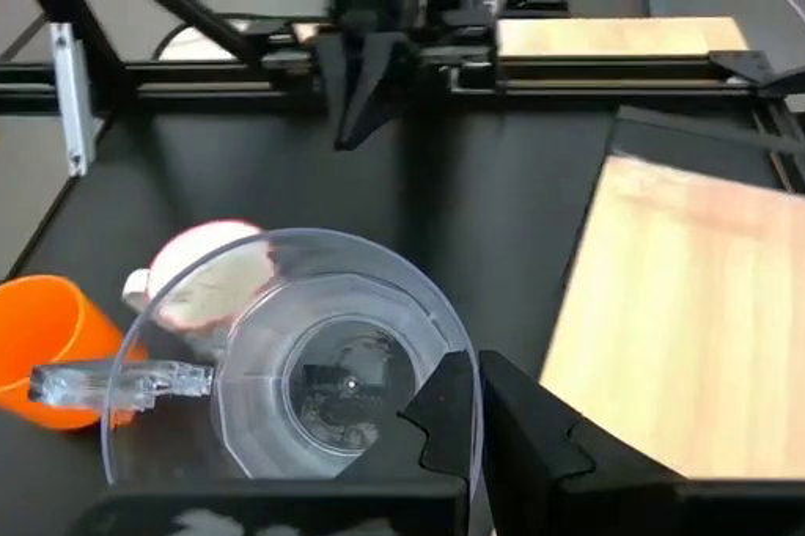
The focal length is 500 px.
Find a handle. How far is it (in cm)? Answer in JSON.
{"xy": [134, 288], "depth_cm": 33.4}
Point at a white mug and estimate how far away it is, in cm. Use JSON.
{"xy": [211, 296], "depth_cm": 14.6}
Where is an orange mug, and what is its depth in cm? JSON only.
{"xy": [33, 323], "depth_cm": 34.7}
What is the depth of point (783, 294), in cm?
24.6
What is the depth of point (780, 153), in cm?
49.3
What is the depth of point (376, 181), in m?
0.501
